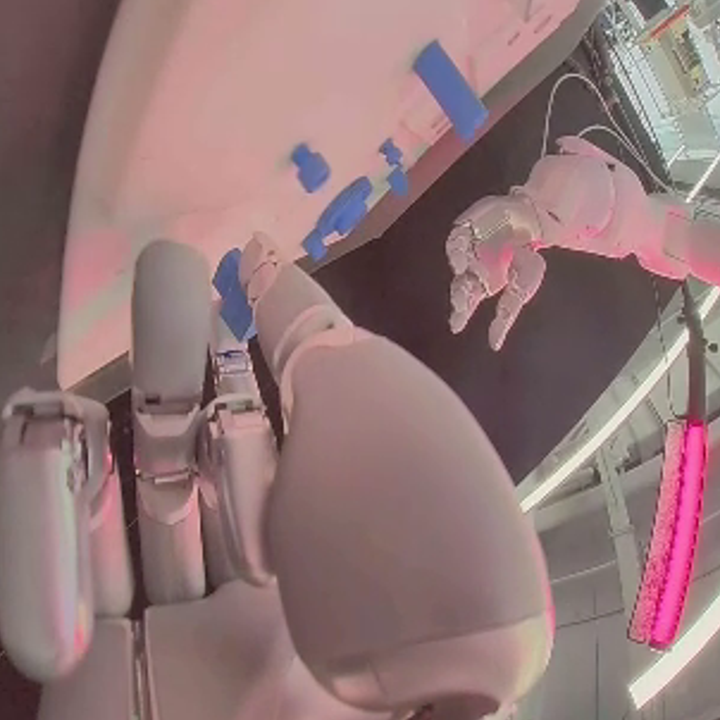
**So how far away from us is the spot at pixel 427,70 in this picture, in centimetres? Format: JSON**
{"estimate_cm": 11.5}

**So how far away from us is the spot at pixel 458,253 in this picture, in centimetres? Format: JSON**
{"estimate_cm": 36.2}

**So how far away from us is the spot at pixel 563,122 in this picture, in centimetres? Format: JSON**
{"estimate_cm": 67.8}

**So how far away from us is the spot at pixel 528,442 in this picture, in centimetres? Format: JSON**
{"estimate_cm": 133.2}

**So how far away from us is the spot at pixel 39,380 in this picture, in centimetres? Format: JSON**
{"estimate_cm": 10.5}

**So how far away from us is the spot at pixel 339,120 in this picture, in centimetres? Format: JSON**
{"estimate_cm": 12.4}

